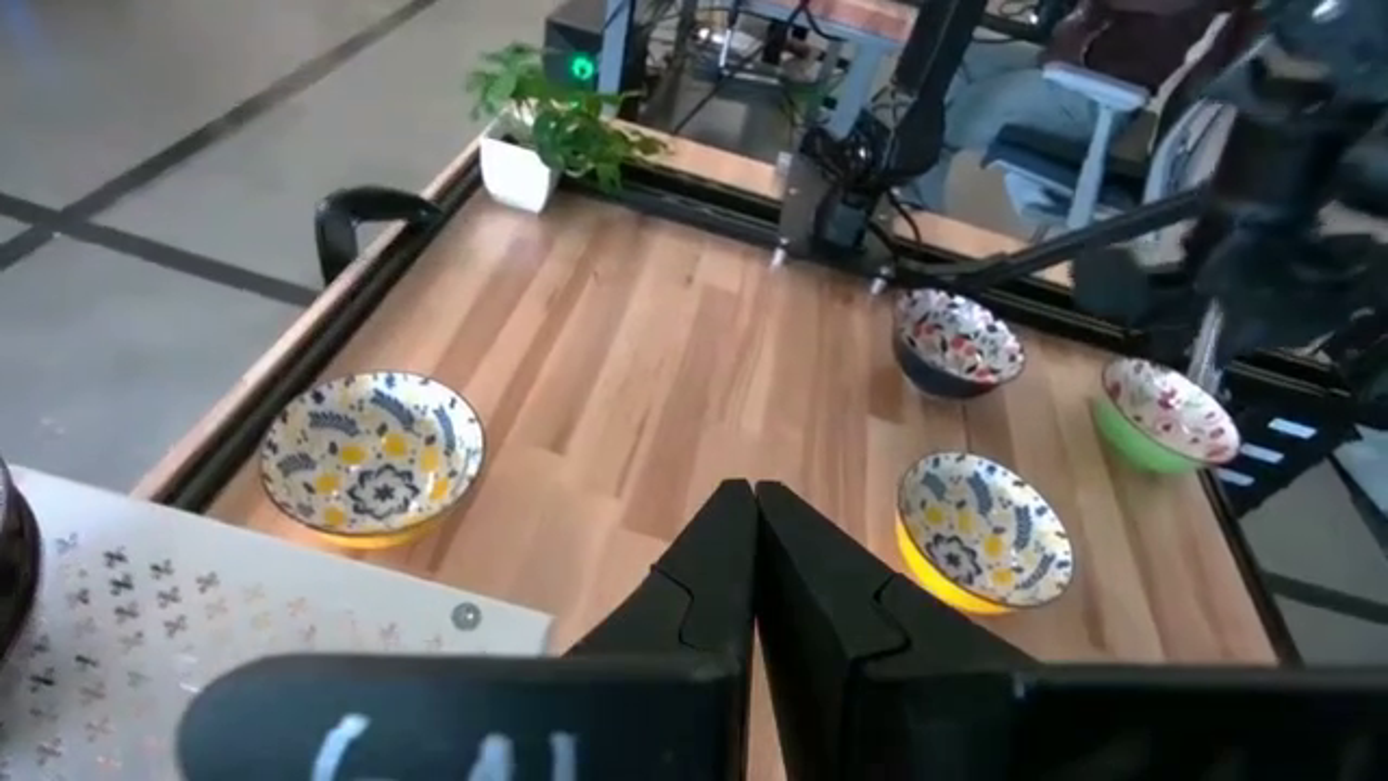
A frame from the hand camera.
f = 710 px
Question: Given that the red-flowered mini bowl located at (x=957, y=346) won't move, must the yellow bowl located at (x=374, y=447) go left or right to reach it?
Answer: right

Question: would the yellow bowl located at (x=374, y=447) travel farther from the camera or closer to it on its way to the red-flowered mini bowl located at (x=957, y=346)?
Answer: farther

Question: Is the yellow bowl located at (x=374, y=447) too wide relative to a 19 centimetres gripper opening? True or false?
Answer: false

